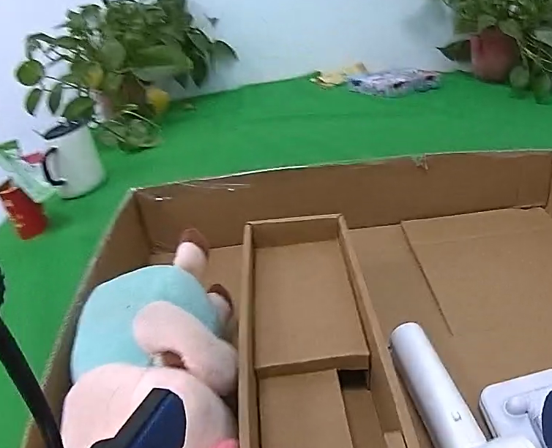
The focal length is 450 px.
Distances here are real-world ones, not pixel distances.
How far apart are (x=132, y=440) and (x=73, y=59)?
107.7 cm

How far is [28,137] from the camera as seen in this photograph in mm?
1258

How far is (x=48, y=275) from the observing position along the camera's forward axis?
1.650 ft

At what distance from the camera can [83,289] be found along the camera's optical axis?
30.0 centimetres

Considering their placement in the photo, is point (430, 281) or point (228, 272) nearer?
point (430, 281)

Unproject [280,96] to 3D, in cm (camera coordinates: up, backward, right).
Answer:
(30.8, -105.3, 0.4)

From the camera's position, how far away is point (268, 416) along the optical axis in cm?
23.7

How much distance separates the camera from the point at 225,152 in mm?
756

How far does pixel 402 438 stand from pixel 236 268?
0.269 meters

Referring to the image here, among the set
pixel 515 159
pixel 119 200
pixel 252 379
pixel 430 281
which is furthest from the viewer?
pixel 119 200

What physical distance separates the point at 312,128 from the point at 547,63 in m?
0.585

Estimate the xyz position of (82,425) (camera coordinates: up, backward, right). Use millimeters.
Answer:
(-91, -182, -96)

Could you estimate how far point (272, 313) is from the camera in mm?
299

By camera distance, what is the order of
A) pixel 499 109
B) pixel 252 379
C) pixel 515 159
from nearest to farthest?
pixel 252 379 < pixel 515 159 < pixel 499 109

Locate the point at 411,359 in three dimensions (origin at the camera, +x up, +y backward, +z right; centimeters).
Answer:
(-8.4, -26.0, 8.3)

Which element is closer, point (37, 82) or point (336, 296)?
point (336, 296)

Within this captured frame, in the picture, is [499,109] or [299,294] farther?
[499,109]

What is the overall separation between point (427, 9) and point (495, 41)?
0.796ft

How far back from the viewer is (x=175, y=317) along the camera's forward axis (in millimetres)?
226

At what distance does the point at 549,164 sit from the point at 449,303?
218 millimetres

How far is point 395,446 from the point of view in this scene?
0.180m

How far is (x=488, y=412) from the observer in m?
0.232

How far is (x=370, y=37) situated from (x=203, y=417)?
1176 millimetres
